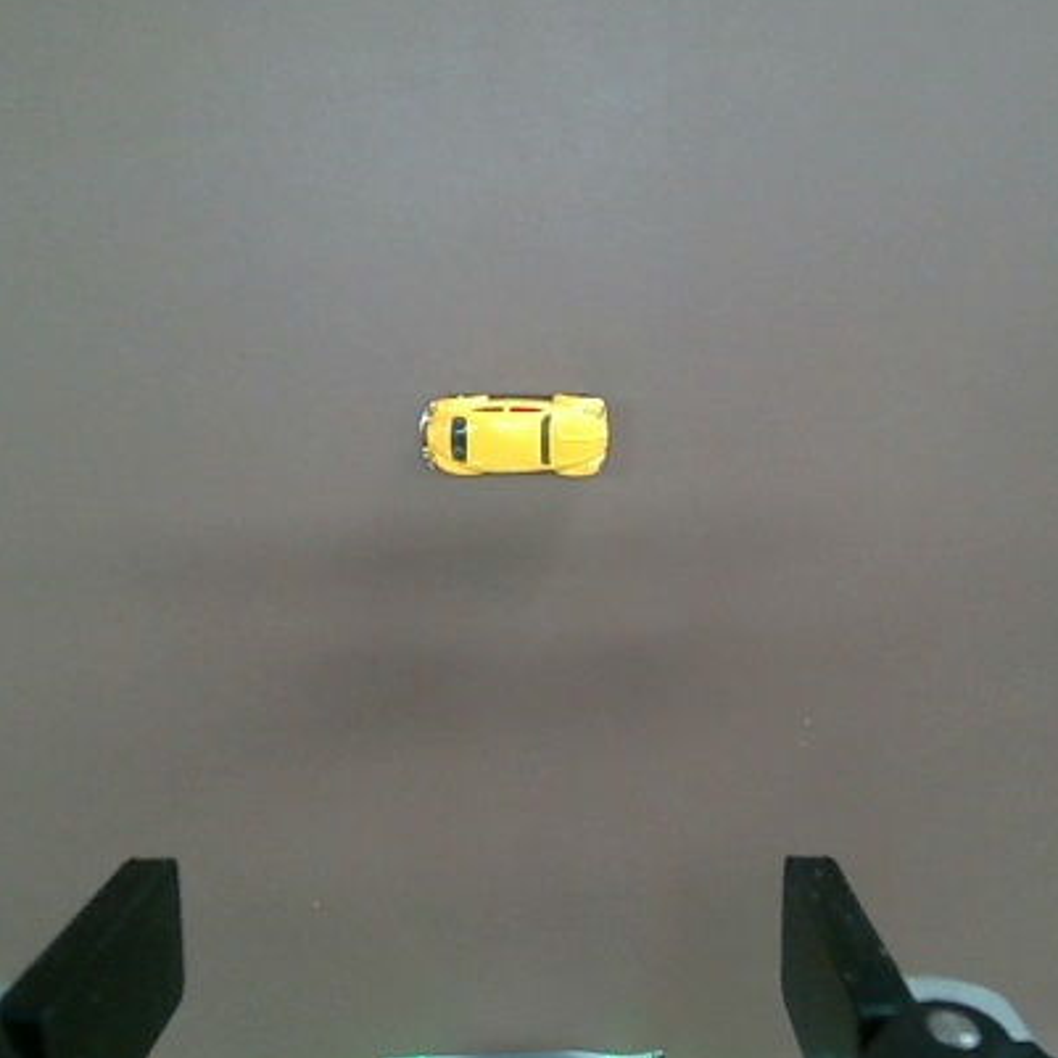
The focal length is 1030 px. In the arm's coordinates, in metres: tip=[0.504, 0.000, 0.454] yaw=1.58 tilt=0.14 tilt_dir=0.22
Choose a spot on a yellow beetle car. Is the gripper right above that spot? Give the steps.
Yellow beetle car: pixel (468, 434)
Going straight down, the gripper lands at: (507, 425)
Error right in the picture: about -0.022 m
Error up in the picture: about -0.004 m
Picture right, in the arm's axes = (cos(yaw), sin(yaw)) = (cos(1.58), sin(1.58)) = (-0.009, 1.000)
Picture up, in the arm's axes = (-sin(yaw), cos(yaw)) = (-1.000, -0.009)
Move = error right * picture right + error up * picture up = -0.022 * (-0.009, 1.000) + (-0.004) * (-1.000, -0.009) = (0.004, -0.022) m
Target = tip + move = (0.504, 0.000) + (0.004, -0.022) = (0.508, -0.022) m
Distance to move = sqrt(0.004^2 + (-0.022)^2) = 0.022 m
Lined up (within 0.02 m)? 0.022 >= 0.02, so no
